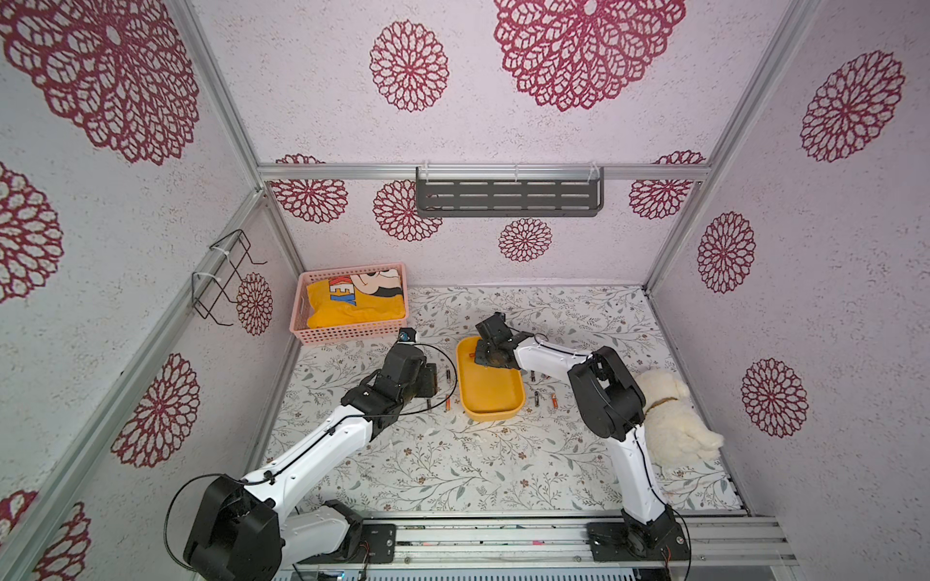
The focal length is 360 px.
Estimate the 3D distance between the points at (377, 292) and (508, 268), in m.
0.450
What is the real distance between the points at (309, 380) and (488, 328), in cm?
54.3
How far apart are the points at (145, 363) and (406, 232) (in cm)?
71.9
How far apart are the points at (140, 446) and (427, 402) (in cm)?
57.6
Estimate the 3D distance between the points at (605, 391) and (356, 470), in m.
0.605
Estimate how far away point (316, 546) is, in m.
0.580
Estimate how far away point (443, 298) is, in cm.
121.5
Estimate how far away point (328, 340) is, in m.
1.078
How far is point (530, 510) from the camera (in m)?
0.801
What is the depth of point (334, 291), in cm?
109.6
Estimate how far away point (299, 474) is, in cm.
45.8
